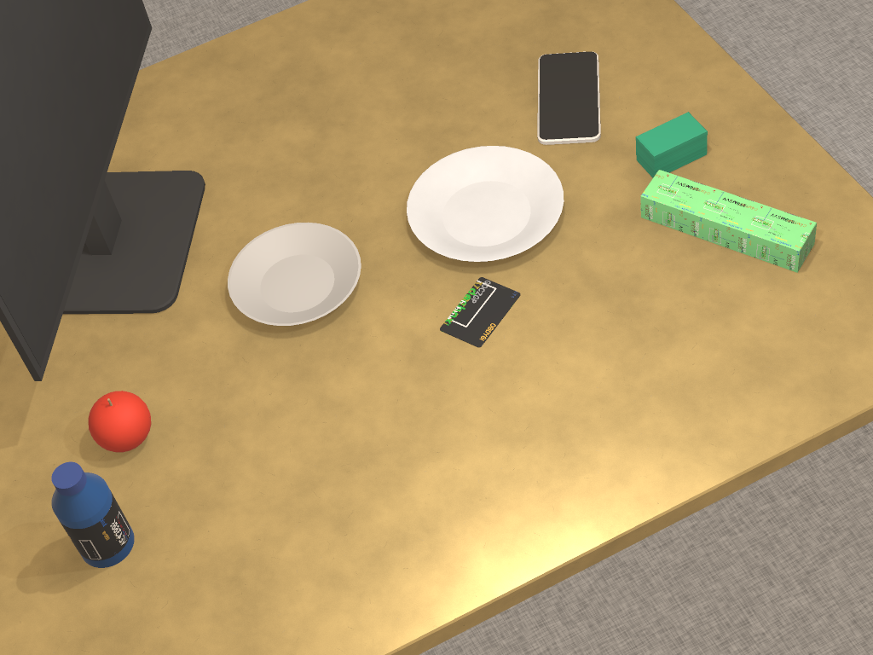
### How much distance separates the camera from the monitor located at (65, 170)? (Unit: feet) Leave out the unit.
5.2

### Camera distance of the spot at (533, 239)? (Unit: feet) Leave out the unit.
5.4

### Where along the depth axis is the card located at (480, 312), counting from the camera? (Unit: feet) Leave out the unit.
5.3

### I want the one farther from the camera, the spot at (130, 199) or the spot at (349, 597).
spot at (130, 199)

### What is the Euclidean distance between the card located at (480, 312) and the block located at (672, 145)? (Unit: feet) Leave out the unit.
1.0

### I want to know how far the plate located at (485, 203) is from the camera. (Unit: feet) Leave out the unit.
5.6

